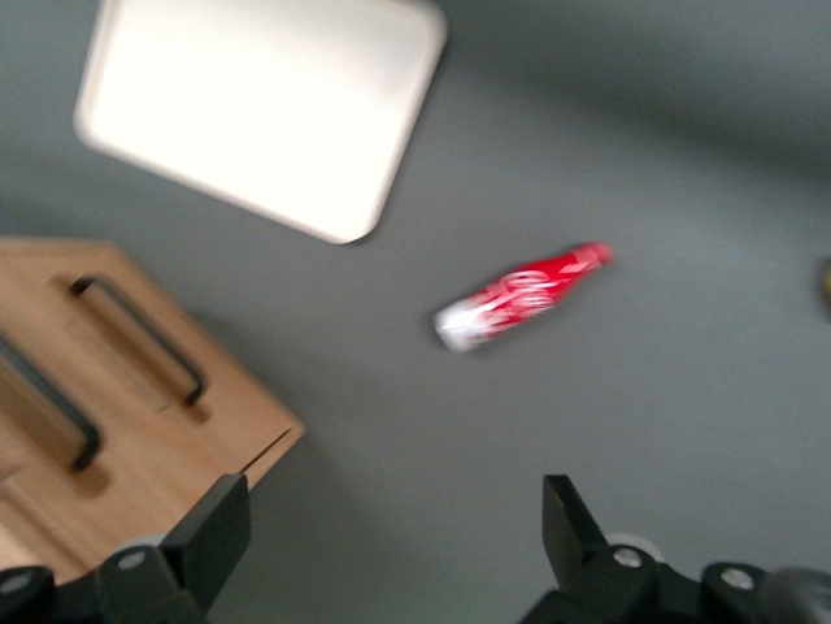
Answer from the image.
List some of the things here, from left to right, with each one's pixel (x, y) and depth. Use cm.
wooden drawer box: [118, 411], 42.9 cm
white tray: [301, 115], 57.5 cm

